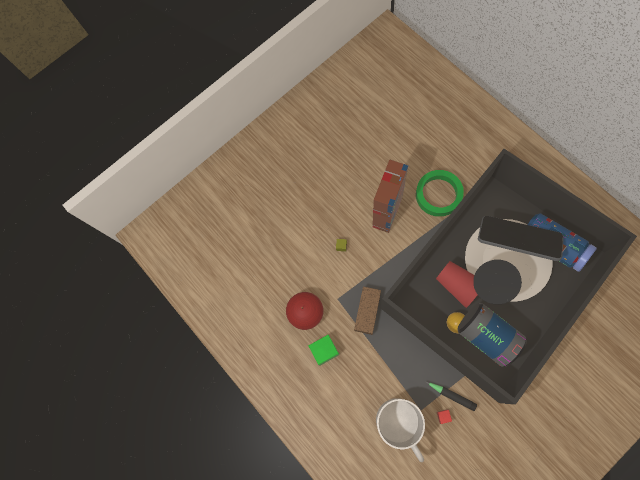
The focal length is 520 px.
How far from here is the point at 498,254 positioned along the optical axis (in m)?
1.106

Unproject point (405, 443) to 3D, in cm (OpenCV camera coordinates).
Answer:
(16.4, 38.9, 98.8)

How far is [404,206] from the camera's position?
1.163m

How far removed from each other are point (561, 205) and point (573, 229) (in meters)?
0.079

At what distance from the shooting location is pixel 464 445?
3.328ft

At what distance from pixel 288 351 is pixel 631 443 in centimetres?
69.2

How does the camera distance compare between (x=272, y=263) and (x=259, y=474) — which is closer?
(x=272, y=263)

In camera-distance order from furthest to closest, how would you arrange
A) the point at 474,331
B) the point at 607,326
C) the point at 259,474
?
the point at 259,474 > the point at 607,326 > the point at 474,331

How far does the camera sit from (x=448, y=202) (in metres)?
1.156

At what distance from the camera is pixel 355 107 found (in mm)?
1243

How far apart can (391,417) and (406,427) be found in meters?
0.035

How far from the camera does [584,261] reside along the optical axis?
1.003 m

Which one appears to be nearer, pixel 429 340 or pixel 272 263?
pixel 429 340

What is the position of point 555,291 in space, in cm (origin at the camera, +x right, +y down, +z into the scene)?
(49.3, 10.8, 107.8)

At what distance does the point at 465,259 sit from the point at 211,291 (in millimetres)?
557

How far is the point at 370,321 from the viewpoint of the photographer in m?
1.068

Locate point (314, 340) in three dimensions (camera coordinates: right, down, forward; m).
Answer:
(-0.012, 0.213, 1.096)

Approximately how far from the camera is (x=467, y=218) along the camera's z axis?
3.735 feet

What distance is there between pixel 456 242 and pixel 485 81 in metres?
0.444

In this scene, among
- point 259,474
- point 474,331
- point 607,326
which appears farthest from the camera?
point 259,474

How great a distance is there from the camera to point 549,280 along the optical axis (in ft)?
3.562

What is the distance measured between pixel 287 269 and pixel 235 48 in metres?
1.443
